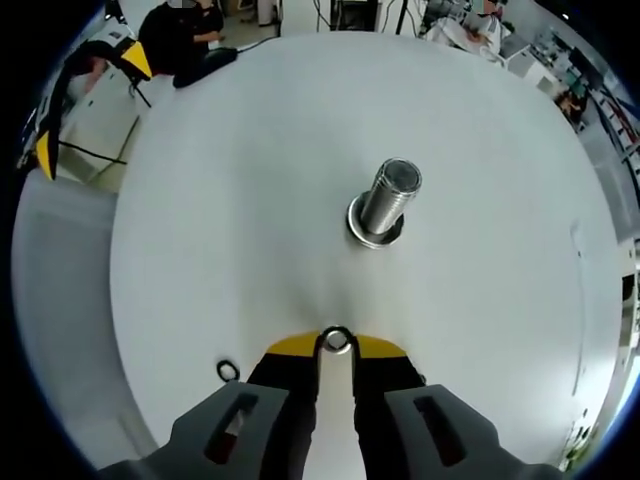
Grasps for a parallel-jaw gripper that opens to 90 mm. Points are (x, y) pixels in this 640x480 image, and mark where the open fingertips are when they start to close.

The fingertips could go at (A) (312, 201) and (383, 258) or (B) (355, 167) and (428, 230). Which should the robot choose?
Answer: B

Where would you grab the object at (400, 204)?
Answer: [[364, 176], [416, 221]]

